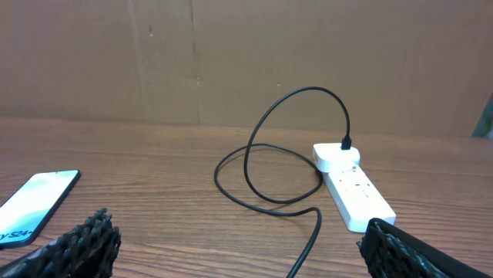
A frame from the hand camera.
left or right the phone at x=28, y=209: Left
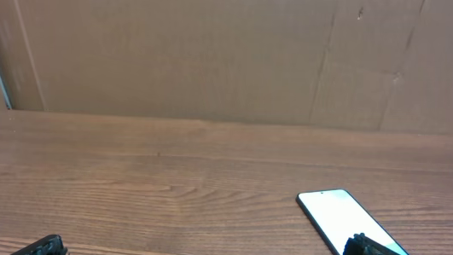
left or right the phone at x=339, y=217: Right
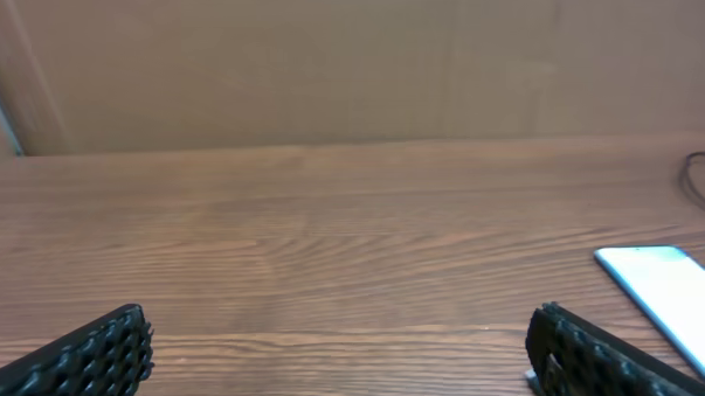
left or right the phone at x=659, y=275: Right
